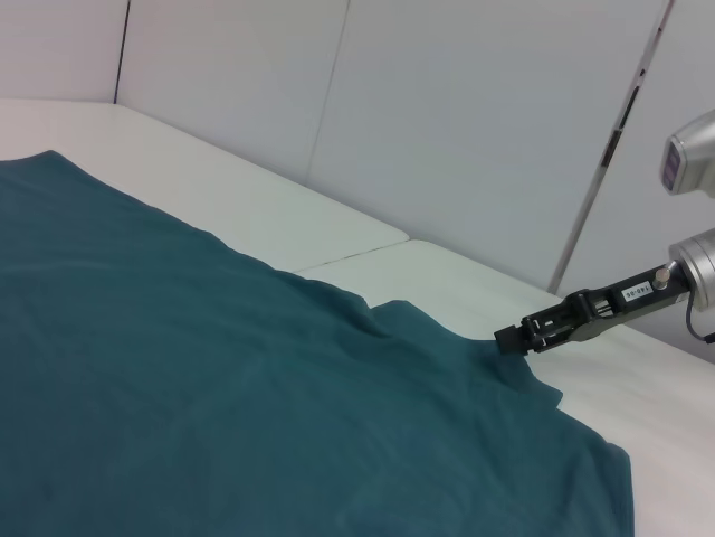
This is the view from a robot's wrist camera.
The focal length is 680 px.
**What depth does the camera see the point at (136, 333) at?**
47.4 cm

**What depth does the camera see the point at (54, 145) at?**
82.0 cm

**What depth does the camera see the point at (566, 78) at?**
78.1 cm

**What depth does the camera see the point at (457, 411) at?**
48.8 cm

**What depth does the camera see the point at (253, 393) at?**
44.2 cm

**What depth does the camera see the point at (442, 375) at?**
52.7 cm

